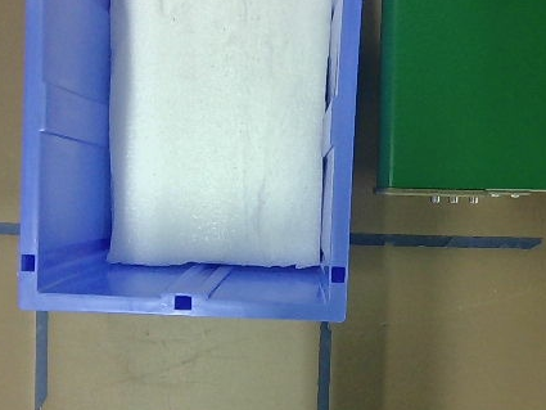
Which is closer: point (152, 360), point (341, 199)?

Point (341, 199).

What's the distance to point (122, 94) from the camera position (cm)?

Approx. 48.8cm.

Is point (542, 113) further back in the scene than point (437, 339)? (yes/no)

No.

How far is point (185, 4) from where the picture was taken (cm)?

Approx. 48.5cm.

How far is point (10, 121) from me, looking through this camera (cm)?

Approx. 53.4cm.

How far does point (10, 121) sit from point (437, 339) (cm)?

Approx. 41.5cm.

